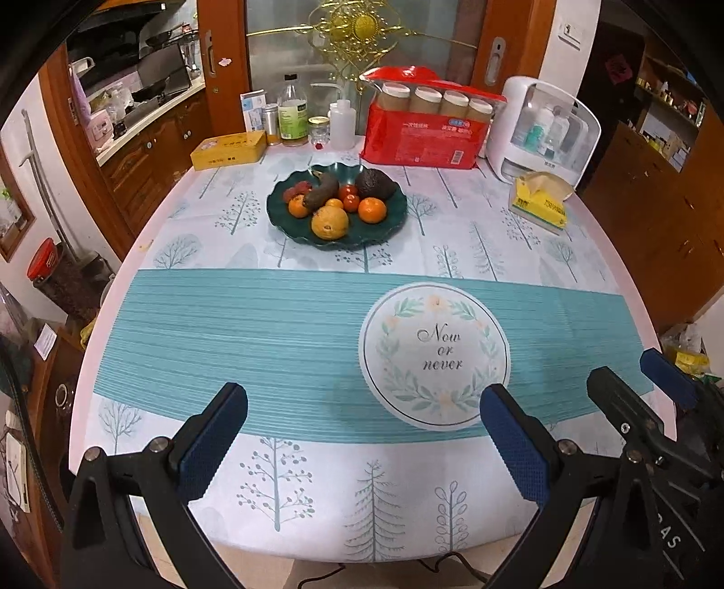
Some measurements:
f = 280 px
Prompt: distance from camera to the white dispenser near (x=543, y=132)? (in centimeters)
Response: It's 49.6cm away.

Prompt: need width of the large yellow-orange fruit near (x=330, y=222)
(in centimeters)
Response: Around 5.4cm across.

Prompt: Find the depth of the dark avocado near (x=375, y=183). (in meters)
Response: Roughly 0.441m from the viewpoint.

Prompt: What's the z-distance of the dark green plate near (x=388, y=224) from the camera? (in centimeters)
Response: Estimated at 43.6cm.

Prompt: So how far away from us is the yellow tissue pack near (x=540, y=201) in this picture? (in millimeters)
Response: Close to 470mm.

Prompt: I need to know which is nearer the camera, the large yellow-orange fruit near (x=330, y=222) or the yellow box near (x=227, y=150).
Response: Should be the large yellow-orange fruit.

